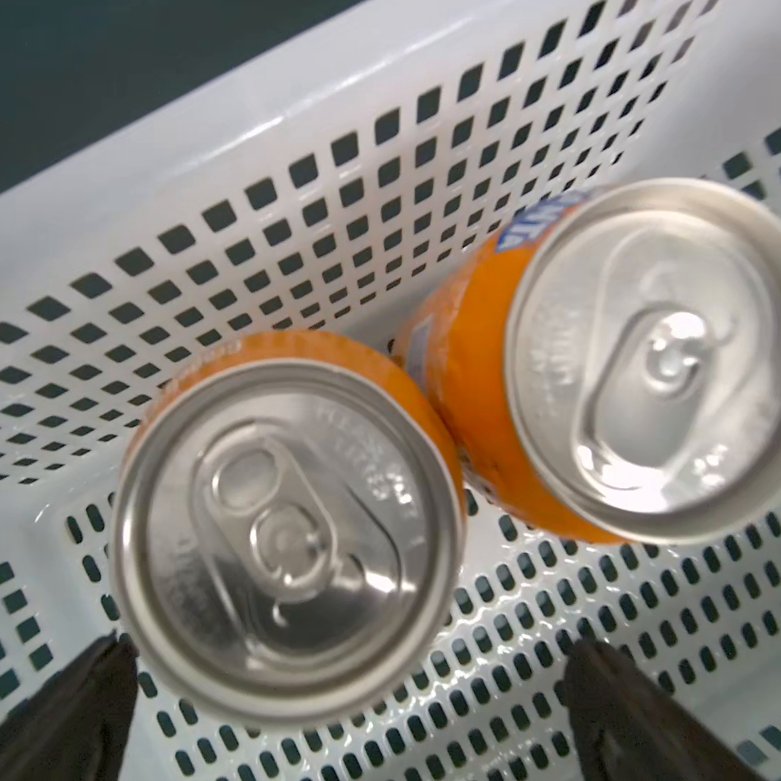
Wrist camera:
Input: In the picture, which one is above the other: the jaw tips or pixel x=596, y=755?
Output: The jaw tips.
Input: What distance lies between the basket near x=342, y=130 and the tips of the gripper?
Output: About 100 mm.
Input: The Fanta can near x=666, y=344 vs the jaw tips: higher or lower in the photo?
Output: Higher.
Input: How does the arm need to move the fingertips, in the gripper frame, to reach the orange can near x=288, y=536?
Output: 9 mm to the left, 39 mm up and 7 mm back.
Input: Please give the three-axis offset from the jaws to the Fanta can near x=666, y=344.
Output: 47 mm to the right, 62 mm up and 5 mm forward.
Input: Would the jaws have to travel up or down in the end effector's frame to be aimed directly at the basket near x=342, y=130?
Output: Up.
